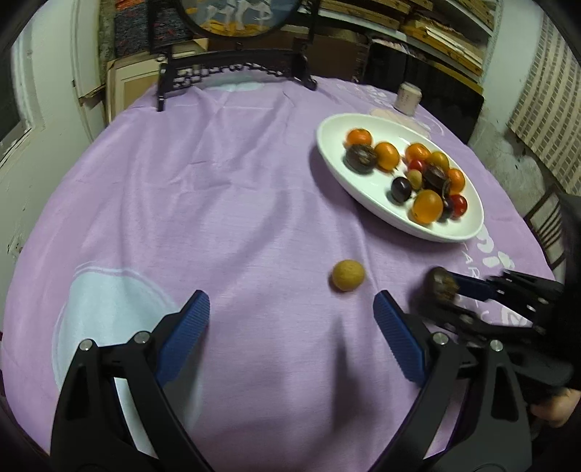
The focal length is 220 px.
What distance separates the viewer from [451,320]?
0.116 m

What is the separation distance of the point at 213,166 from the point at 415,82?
1.339 metres

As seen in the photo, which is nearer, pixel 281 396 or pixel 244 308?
pixel 281 396

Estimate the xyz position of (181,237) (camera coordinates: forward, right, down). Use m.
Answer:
(0.172, -0.091, 0.006)

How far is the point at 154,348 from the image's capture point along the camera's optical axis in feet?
0.214

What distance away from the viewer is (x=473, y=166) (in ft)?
1.221

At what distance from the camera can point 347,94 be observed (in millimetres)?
504

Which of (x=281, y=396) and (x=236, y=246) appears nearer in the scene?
(x=281, y=396)

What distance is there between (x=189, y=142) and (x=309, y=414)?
321 millimetres

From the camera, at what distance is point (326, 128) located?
0.269 m

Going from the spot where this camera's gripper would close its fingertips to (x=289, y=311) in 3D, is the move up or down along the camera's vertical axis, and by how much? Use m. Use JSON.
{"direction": "down", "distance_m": 0.021}

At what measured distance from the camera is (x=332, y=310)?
15.3 centimetres

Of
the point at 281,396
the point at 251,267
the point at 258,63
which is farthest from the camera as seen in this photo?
the point at 258,63

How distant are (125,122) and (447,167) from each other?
544 mm

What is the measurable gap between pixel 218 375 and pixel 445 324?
15.7cm

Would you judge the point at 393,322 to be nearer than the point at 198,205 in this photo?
Yes

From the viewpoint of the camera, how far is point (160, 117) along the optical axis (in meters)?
0.318

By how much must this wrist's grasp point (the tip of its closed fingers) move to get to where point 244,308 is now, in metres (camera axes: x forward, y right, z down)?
(0.014, -0.031, 0.018)

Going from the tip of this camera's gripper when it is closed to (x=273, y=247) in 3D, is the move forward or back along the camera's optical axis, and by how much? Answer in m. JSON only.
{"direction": "forward", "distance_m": 0.048}

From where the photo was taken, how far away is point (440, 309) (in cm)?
13.2

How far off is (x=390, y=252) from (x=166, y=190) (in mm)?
233

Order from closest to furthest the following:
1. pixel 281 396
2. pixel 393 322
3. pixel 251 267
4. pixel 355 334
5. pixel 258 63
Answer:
pixel 393 322, pixel 281 396, pixel 355 334, pixel 251 267, pixel 258 63

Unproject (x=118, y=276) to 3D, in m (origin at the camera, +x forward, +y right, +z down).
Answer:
(0.137, -0.137, 0.037)

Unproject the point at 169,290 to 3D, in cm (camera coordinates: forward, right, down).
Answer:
(14.0, -8.7, 4.3)

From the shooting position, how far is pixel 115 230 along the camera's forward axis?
16.3 centimetres

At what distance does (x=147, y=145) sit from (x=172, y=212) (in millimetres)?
155

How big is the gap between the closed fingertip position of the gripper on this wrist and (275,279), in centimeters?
3.3
